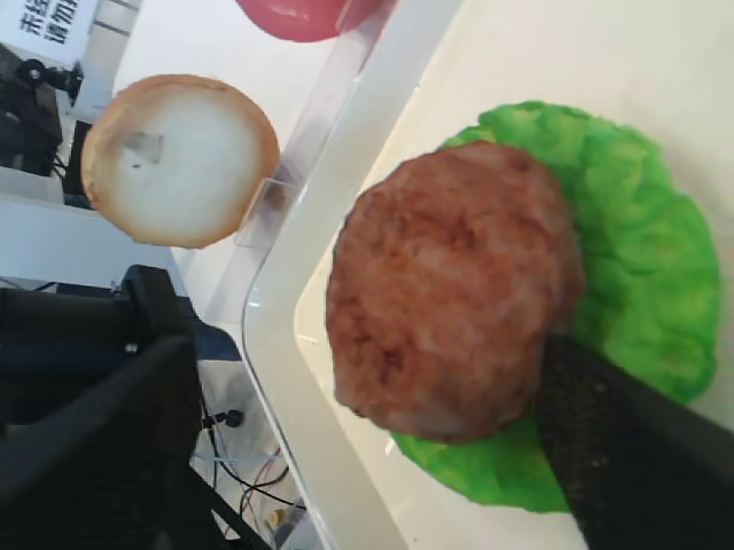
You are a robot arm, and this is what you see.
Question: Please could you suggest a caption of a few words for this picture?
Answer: Gripper reaching over burger ingredients

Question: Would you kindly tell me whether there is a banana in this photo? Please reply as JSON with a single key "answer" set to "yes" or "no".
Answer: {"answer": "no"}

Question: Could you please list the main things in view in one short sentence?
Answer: A brown patty, green lettuce, a bun piece, a white tray, part of a red object and black gripper fingers are in view.

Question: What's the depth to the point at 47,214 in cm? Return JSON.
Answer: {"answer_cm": 81.4}

